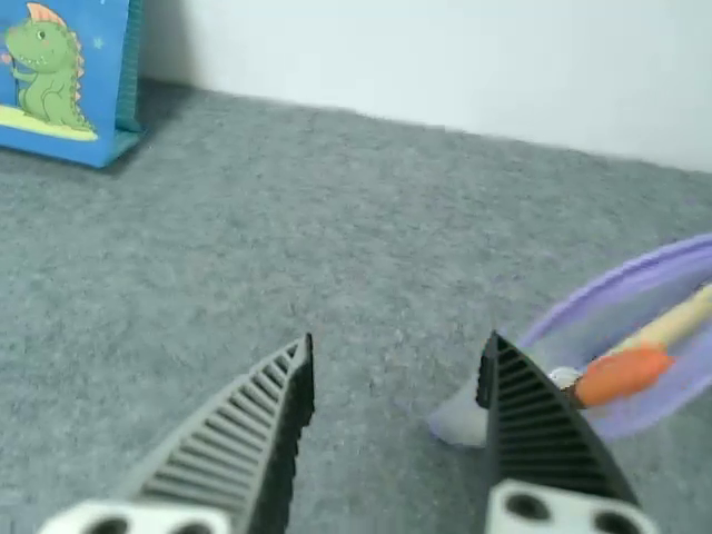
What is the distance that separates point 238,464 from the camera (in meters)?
0.087

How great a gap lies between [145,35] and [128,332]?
1.110 ft

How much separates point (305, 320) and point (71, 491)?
0.182 metres

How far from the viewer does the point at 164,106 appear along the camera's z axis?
1.773 feet

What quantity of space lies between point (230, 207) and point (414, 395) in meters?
0.233

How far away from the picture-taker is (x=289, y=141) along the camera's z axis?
1.704ft

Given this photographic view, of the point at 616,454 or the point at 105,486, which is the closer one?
the point at 105,486

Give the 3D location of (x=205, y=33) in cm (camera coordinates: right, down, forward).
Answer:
(-15.3, -24.1, 52.1)

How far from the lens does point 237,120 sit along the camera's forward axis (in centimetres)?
53.4

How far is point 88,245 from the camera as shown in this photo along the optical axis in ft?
1.367

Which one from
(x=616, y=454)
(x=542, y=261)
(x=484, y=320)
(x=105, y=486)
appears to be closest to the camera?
(x=105, y=486)

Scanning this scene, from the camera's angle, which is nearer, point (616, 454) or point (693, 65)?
point (616, 454)

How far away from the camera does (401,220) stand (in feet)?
1.508

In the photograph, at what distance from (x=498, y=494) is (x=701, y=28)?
0.516m

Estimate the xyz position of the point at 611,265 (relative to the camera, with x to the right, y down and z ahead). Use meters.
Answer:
(0.226, -0.002, 0.444)

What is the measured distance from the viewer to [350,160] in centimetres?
50.7

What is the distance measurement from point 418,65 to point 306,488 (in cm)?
40.5

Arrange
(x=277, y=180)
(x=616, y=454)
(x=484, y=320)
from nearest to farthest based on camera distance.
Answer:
(x=616, y=454)
(x=484, y=320)
(x=277, y=180)

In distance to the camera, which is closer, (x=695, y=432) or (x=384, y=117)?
(x=695, y=432)

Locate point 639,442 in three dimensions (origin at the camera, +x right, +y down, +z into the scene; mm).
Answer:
(196, 120, 347)

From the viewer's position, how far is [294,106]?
55.8cm

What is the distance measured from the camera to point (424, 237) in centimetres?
44.9

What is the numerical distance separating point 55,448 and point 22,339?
0.091 meters
